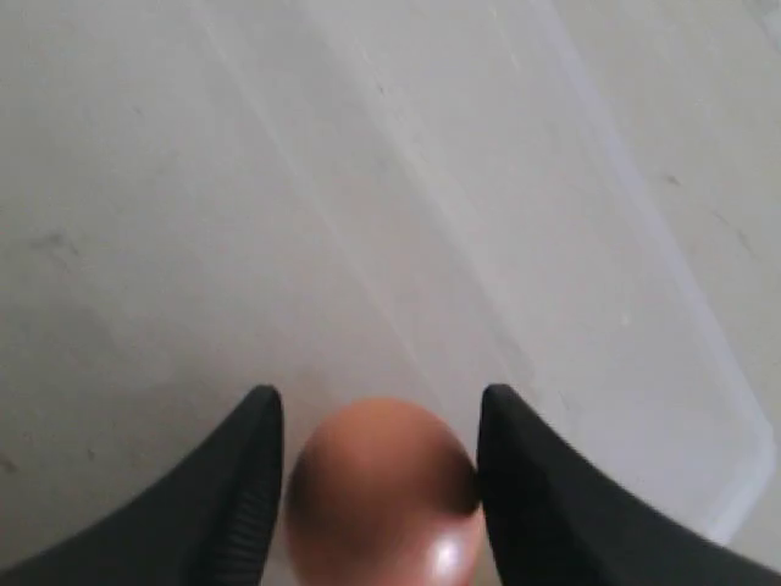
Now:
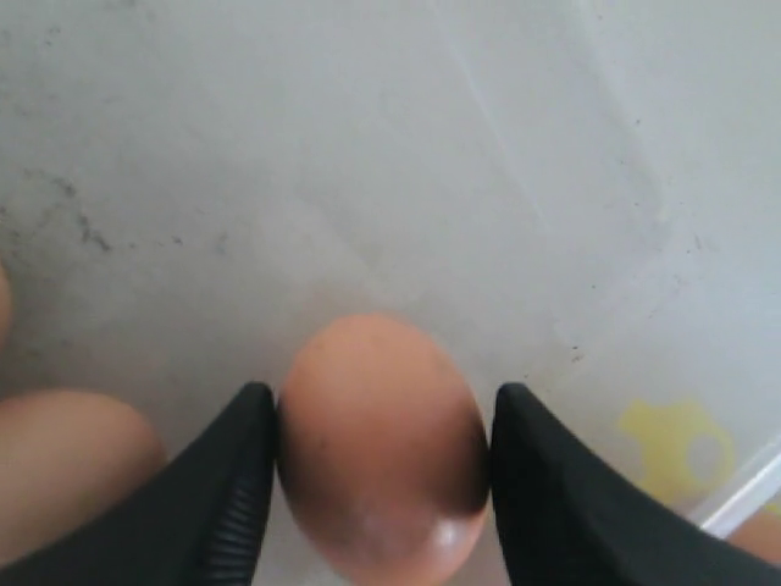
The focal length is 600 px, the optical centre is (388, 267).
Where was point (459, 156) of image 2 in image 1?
[380, 343]
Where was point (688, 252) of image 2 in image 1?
[576, 413]
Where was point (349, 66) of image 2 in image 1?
[282, 269]
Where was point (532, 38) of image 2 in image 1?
[433, 240]
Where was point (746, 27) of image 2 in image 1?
[592, 225]
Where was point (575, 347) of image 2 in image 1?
hidden
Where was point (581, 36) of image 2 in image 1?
[471, 237]
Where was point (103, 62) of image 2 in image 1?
[46, 277]
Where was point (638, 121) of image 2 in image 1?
[523, 304]
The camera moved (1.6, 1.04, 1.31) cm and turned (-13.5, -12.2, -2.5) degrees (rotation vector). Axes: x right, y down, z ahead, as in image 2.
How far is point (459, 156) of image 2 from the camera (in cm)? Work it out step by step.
Same point in image 1: (380, 343)
Lens distortion: small
Without the rotation = (380, 343) rotated by (13.5, 12.2, 2.5) degrees = (510, 203)
Parallax in x = 510 - 459 = 51 px
Pixels from centre = 510 - 388 = 122 px
Depth = (focal length * move right - pixels from centre * move ahead) / parallax = (600 * 1.6 - 122 * 1.31) / 51 = (960 - 159.82) / 51 = 800.18 / 51 = 15.7 cm
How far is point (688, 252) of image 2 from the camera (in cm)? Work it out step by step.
Same point in image 1: (576, 413)
Lens distortion: small
Without the rotation = (576, 413) rotated by (13.5, 12.2, 2.5) degrees = (716, 286)
Parallax in y = 286 - 252 = 34 px
Pixels from centre = 286 - 267 = 19 px
Depth = (focal length * move down - pixels from centre * move ahead) / parallax = (600 * 1.04 - 19 * 1.31) / 34 = (624 - 24.89) / 34 = 599.11 / 34 = 17.6 cm
